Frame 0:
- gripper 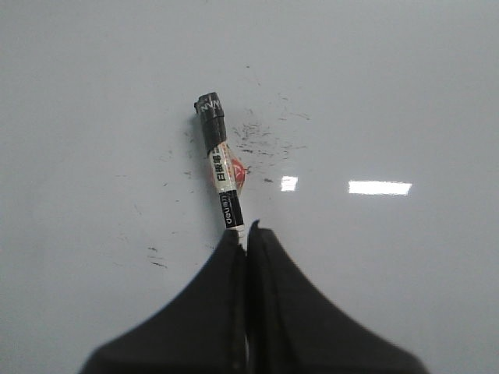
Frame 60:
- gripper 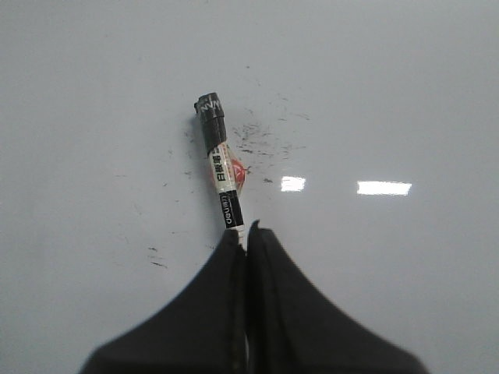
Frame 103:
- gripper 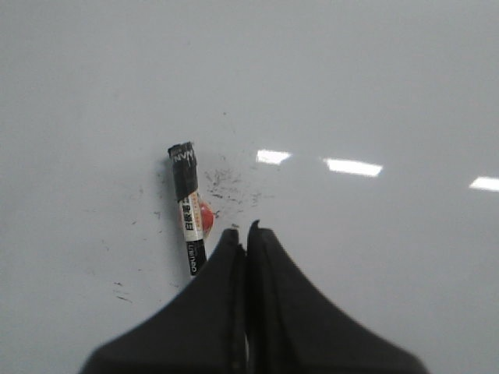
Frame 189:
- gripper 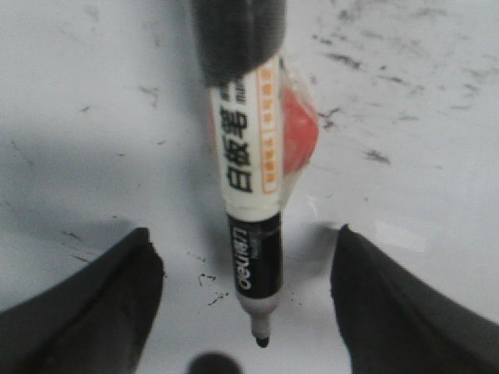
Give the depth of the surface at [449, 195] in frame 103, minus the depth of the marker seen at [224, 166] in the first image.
2.0 in

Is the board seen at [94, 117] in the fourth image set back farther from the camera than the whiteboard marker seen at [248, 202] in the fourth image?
yes

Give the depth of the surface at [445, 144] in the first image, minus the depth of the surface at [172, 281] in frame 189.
6.9 in

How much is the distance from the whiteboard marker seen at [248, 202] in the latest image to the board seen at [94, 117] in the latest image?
~2.3 in

